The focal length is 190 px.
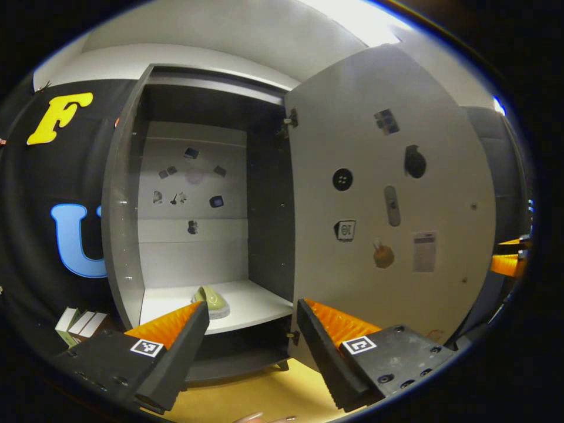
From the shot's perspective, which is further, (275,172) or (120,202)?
(275,172)

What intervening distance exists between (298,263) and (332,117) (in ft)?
1.11

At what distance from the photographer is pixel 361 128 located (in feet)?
0.83

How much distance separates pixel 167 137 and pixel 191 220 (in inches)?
12.77

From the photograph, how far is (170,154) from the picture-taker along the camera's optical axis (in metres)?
0.49

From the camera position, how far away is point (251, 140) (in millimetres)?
615

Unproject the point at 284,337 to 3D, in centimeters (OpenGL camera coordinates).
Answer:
(2.4, -38.7, -40.6)

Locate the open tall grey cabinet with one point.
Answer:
[121,200]

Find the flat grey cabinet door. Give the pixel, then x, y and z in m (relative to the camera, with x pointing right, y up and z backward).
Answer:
[386, 194], at (0.147, 0.027, -0.233)

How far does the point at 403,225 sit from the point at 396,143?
12.3 centimetres

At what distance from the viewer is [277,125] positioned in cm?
46.3

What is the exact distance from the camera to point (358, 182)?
0.27 m

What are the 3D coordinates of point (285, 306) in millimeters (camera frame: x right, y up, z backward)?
(18, -250, -385)

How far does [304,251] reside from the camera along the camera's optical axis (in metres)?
0.38

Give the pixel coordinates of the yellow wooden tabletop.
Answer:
(251, 393)

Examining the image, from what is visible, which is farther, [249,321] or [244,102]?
[244,102]

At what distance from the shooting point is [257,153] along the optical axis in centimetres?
57.3

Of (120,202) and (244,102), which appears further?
(244,102)

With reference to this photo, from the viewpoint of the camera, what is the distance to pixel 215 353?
1.099 feet

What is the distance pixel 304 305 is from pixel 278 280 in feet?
1.17
